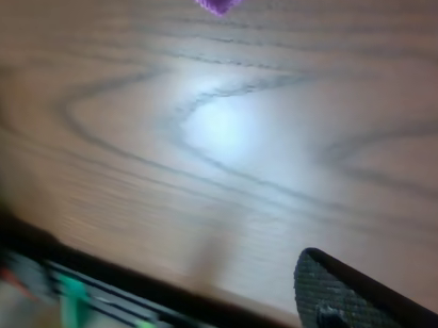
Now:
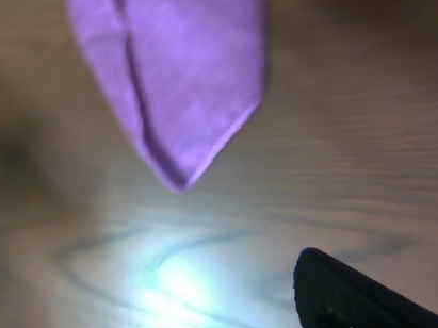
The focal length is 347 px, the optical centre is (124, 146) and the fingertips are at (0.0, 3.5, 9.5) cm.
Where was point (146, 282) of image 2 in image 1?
[168, 137]
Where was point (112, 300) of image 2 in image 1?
[124, 155]
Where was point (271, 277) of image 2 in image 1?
[348, 139]
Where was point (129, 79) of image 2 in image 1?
out of view
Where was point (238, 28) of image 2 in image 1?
out of view
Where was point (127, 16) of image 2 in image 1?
out of view
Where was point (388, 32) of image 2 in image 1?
out of view
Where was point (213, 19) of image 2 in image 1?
out of view
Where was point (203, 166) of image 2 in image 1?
out of view
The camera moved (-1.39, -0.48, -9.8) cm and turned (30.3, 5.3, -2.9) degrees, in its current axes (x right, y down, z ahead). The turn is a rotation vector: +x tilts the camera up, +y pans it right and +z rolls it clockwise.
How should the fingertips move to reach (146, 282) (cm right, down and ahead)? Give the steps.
In image 1: (168, 137)
Lens distortion: small
With the camera's turn undone = (168, 137) rotated by (-30.3, -5.3, 2.9) degrees = (134, 338)
Parallax in y = 338 - 282 = 56 px
Pixels from centre = 338 - 146 = 192 px
Depth = (focal length × move down - pixels from centre × move ahead) / parallax = (347 × (-0.48) - 192 × (-9.8)) / 56 = (-166.56 - (-1881.6)) / 56 = 1715.04 / 56 = 30.6 cm
Right of the camera = (x - centre x) × depth / focal length = (146 - 124) × 30.6 / 347 = 1.9 cm
Down from the camera = (y - centre y) × depth / focal length = (282 - 146) × 30.6 / 347 = 12.0 cm
From the fingertips = (right, down, depth) - fingertips = (1.9, 12.0, 30.6) - (0.0, 3.5, 9.5) = (1.9, 8.5, 21.1) cm
Would closing now pinch that exact spot? no
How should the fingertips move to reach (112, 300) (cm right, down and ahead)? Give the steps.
In image 1: (124, 155)
Lens distortion: small
With the camera's turn undone = (124, 155) rotated by (-30.3, -5.3, 2.9) degrees = (82, 361)
Parallax in y = 361 - 300 = 61 px
Pixels from centre = 361 - 146 = 215 px
Depth = (focal length × move down - pixels from centre × move ahead) / parallax = (347 × (-0.48) - 215 × (-9.8)) / 61 = (-166.56 - (-2107)) / 61 = 1940.44 / 61 = 31.8 cm
Right of the camera = (x - centre x) × depth / focal length = (112 - 124) × 31.8 / 347 = -1.1 cm
Down from the camera = (y - centre y) × depth / focal length = (300 - 146) × 31.8 / 347 = 14.1 cm
From the fingertips = (right, down, depth) - fingertips = (-1.1, 14.1, 31.8) - (0.0, 3.5, 9.5) = (-1.1, 10.6, 22.3) cm
Would closing now pinch that exact spot? no
